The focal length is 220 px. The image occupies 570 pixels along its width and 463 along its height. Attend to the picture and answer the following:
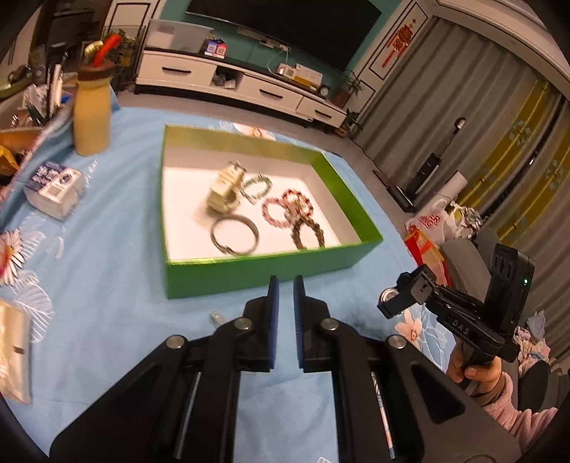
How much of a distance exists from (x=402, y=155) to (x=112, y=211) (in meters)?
2.575

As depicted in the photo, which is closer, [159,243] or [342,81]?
[159,243]

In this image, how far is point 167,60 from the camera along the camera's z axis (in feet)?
3.456

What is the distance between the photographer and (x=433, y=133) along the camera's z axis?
1.761 meters

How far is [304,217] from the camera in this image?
1.134ft

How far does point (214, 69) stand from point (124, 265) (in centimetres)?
169.1

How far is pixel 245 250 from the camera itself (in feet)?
0.857

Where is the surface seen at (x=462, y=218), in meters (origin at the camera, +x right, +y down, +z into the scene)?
(1.232, -0.053, 1.144)

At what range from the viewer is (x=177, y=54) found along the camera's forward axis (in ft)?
3.449

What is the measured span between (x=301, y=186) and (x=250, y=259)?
26.8 cm

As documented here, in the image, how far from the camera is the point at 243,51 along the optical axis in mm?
1467

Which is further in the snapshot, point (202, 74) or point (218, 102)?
point (218, 102)

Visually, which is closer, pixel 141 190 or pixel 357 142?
pixel 141 190

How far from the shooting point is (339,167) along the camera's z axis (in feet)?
1.919

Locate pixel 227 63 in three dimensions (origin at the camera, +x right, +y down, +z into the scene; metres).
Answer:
(-0.438, -1.230, 1.282)

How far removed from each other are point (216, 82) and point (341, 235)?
172.2 centimetres

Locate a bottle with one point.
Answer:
(91, 114)

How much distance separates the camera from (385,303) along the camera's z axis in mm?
199
